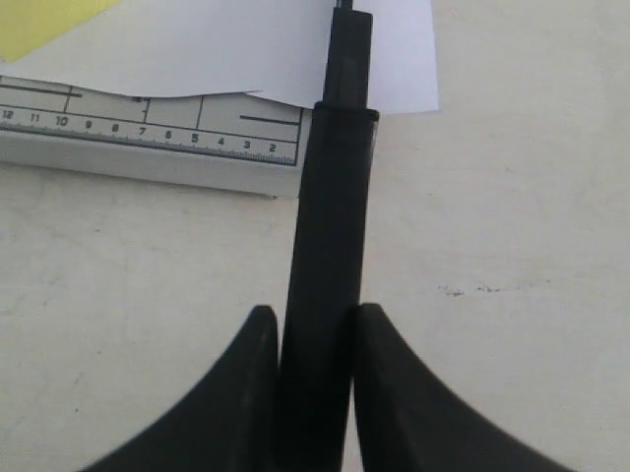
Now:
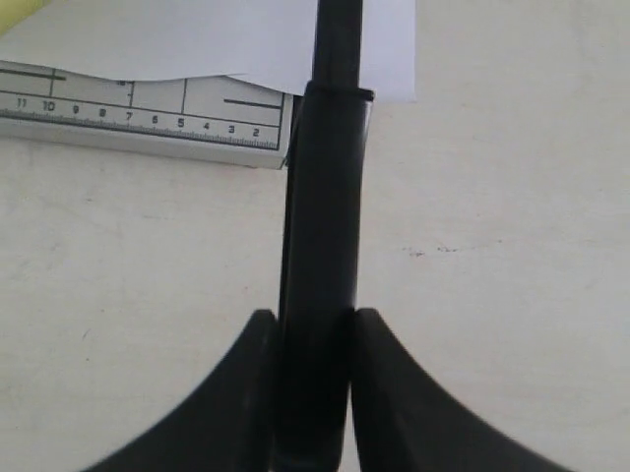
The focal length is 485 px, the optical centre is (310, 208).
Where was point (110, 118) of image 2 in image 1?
[123, 133]
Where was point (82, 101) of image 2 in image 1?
[95, 117]
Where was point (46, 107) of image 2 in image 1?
[59, 122]
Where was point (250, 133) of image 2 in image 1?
[266, 148]
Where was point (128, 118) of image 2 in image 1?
[141, 133]
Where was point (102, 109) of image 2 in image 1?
[116, 125]
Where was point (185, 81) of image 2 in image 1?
[202, 97]
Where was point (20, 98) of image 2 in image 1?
[34, 114]
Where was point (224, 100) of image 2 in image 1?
[241, 117]
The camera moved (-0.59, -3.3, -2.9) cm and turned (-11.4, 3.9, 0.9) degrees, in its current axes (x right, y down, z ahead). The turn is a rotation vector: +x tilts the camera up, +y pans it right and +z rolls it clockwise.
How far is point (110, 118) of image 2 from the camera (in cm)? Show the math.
Match in image 1: (123, 133)
Lens distortion: small
With the camera's turn undone = (123, 133) rotated by (11.4, -3.9, -0.9) degrees = (71, 29)
Shift in y = 29 - 118 = -89 px
Pixels from centre = 29 - 208 = -179 px
Depth = (focal length × move down - pixels from centre × move ahead) / shift = (485 × (-3.3) - (-179) × (-2.9)) / (-89) = (-1600.5 - 519.1) / (-89) = -2119.6 / (-89) = 23.8 cm
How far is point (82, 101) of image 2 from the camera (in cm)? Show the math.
Match in image 1: (95, 117)
Lens distortion: small
With the camera's turn undone = (95, 117) rotated by (11.4, -3.9, -0.9) degrees = (37, 11)
Shift in y = 11 - 101 = -90 px
Pixels from centre = 11 - 208 = -197 px
Depth = (focal length × move down - pixels from centre × move ahead) / shift = (485 × (-3.3) - (-197) × (-2.9)) / (-90) = (-1600.5 - 571.3) / (-90) = -2171.8 / (-90) = 24.1 cm
